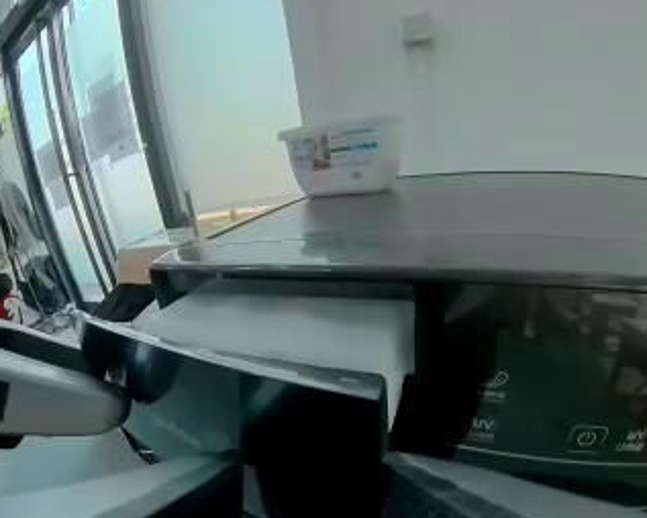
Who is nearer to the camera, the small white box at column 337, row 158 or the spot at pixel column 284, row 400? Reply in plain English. Of the spot at pixel column 284, row 400 and the small white box at column 337, row 158, the one nearer the lens is the spot at pixel column 284, row 400.
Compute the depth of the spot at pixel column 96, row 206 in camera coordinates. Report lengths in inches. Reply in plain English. The photo places the spot at pixel column 96, row 206 at a depth of 71.8 inches.
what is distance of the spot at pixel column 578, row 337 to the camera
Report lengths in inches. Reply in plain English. The distance between the camera and the spot at pixel column 578, row 337 comes out to 3.9 inches.
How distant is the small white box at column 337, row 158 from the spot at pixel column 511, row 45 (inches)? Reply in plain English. The distance separating the spot at pixel column 511, row 45 and the small white box at column 337, row 158 is roughly 28.4 inches.
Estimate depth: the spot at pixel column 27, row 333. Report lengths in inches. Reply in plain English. The photo places the spot at pixel column 27, row 333 at a depth of 6.3 inches.
